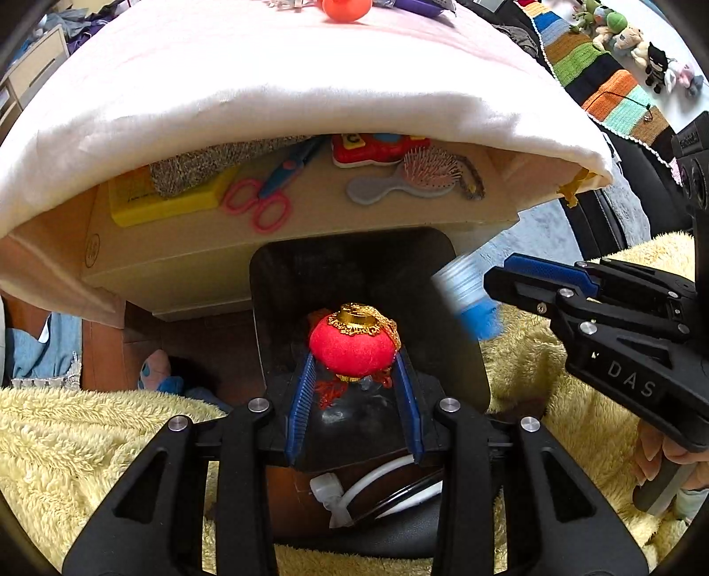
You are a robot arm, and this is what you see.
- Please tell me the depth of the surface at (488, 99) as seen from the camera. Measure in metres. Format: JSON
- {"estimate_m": 0.106}
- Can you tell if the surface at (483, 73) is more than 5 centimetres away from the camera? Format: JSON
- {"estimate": true}
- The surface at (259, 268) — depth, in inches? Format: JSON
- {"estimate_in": 8.6}
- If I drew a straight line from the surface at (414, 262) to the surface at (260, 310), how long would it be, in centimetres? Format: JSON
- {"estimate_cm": 14.6}
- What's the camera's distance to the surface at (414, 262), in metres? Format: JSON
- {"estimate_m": 0.256}
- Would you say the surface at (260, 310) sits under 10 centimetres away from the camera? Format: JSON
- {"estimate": false}
